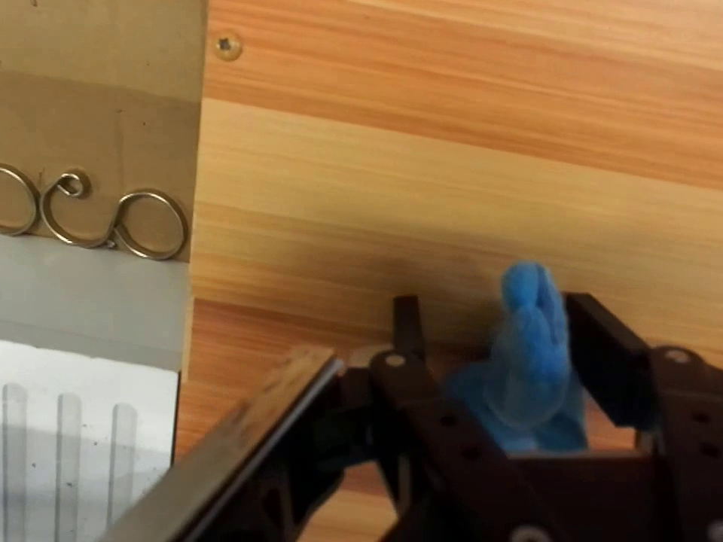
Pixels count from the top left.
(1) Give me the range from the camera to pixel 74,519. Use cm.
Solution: 23.5 cm.
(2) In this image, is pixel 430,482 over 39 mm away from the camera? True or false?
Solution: True.
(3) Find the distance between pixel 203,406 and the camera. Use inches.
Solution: 8.2 in.
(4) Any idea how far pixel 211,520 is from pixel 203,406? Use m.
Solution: 0.134 m.
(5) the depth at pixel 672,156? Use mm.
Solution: 153 mm.
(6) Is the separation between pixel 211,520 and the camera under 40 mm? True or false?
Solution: False.
